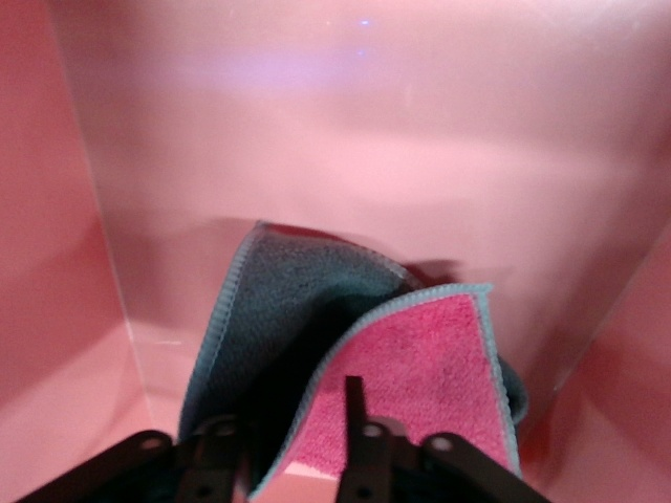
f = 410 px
- The bin wall at x=367, y=137 vs point x=216, y=446: is the first one nearer the camera? Yes or no?
- No
- Determine whether the cloth at x=419, y=357 is located at a distance greater than 8 cm from the camera. Yes or no?
- Yes
- Compute the norm of the vector from the bin wall at x=367, y=137 to the cloth at x=419, y=357.
- 8.8 cm
- quick check: point x=101, y=312 or point x=204, y=135 closer to cam?
- Point x=204, y=135, I think.
- What depth would a depth sensor at the camera report for point x=521, y=438?
- About 22.9 cm from the camera.
- what is distance of point x=439, y=372 to the camera
- The camera is 16.2 cm from point x=439, y=372.
